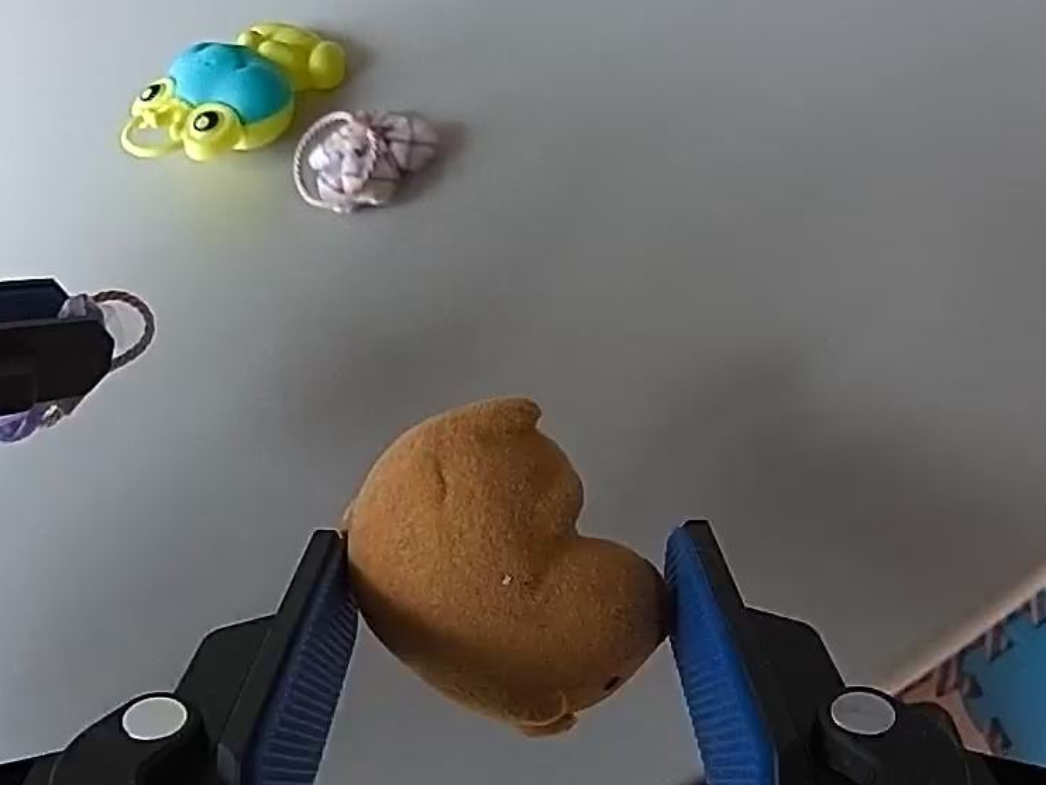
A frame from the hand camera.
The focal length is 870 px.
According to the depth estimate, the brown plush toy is 4 inches from the camera.
